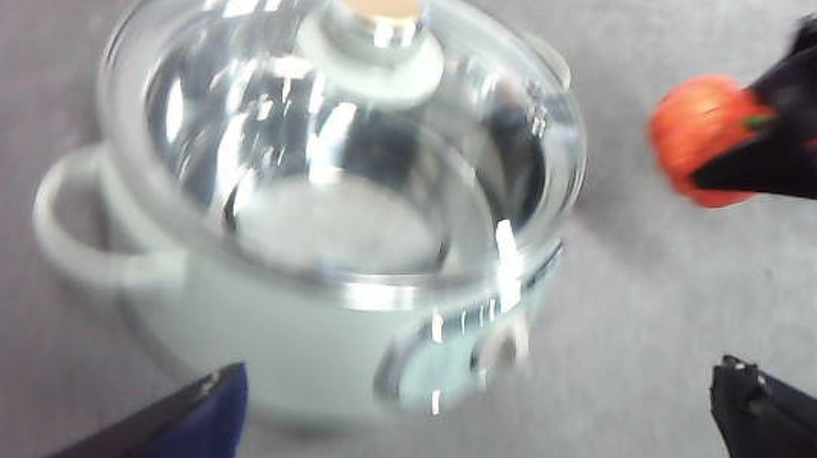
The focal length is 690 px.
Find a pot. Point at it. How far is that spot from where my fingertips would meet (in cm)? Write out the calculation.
Where the fingertips would meet: at (482, 381), depth ~ 13.3 cm
Pot: at (312, 289), depth ~ 28.6 cm
Ahead = object depth - fingertip depth = 28.6 - 13.3 = 15.3 cm
Right of the fingertips ~ -7.0 cm
Down from the fingertips ~ -0.7 cm
Straight-line distance = sqrt(ahead**2 + right**2 + down**2) = sqrt(15.3**2 + (-7.0)**2 + (-0.7)**2) = 16.8 cm
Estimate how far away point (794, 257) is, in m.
0.596
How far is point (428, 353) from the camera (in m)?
0.326
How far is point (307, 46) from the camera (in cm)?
31.8
